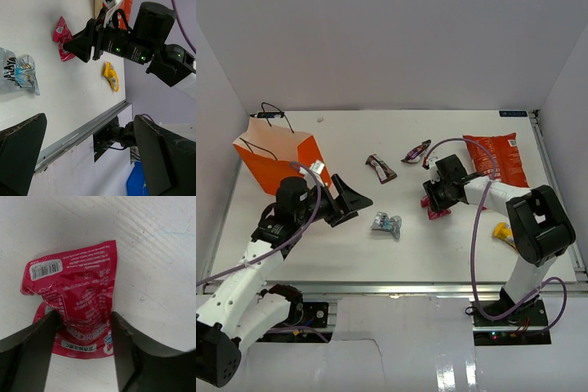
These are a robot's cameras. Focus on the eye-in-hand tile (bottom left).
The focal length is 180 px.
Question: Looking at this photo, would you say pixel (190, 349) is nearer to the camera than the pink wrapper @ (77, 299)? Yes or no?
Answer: No.

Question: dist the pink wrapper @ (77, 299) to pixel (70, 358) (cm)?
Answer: 7.6

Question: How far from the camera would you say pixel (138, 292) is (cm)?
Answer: 14.3

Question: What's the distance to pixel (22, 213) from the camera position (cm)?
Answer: 12.2

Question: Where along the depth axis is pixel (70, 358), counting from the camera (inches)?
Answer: 6.6

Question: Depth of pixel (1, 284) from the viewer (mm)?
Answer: 140

